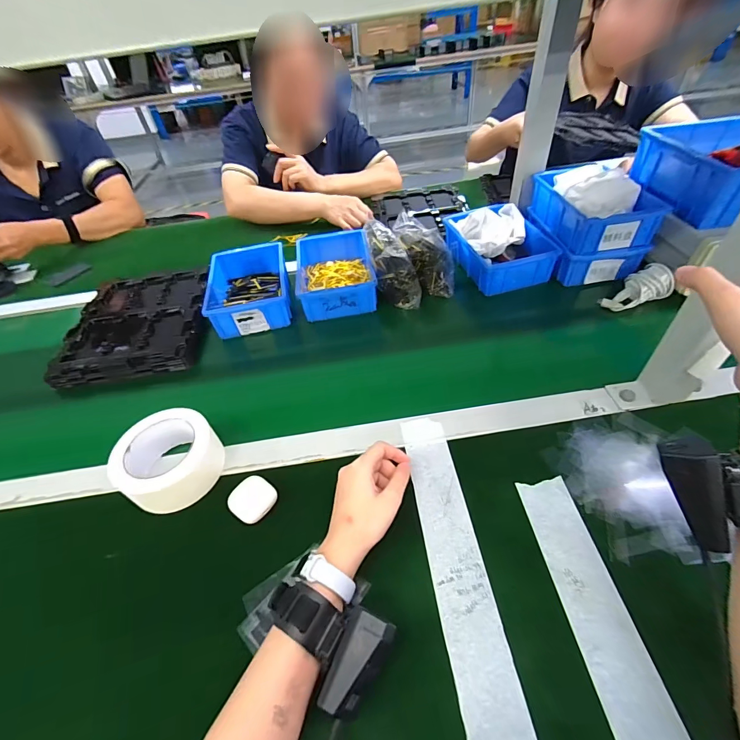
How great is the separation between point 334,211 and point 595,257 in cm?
54.1

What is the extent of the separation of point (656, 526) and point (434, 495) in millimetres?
219

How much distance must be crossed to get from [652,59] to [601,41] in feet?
0.451

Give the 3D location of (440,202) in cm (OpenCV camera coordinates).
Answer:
(17.5, -41.7, 93.5)

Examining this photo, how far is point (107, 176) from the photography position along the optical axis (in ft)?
3.391

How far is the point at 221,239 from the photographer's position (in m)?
1.029

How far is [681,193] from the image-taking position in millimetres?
584

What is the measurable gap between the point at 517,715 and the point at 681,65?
1.411 metres

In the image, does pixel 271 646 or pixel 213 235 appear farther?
pixel 213 235

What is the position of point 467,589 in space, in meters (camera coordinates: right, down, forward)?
(0.092, 0.206, 0.352)

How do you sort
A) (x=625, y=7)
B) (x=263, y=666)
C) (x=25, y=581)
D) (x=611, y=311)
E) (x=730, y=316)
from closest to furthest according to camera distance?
(x=730, y=316) < (x=263, y=666) < (x=25, y=581) < (x=611, y=311) < (x=625, y=7)

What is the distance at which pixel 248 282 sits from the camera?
758 mm

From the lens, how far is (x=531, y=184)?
73.1cm

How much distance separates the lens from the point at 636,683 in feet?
0.984

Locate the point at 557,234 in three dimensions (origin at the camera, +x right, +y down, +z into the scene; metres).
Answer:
(0.325, -0.236, 0.651)

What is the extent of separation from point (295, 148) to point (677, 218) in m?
0.906

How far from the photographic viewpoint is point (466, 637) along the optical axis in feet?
1.069

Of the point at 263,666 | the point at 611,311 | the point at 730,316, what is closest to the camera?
the point at 730,316

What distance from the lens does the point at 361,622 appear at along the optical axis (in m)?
0.301

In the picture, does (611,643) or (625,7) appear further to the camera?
(625,7)

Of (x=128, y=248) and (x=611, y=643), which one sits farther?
(x=128, y=248)

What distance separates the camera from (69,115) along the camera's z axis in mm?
1015

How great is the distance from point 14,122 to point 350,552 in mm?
1307
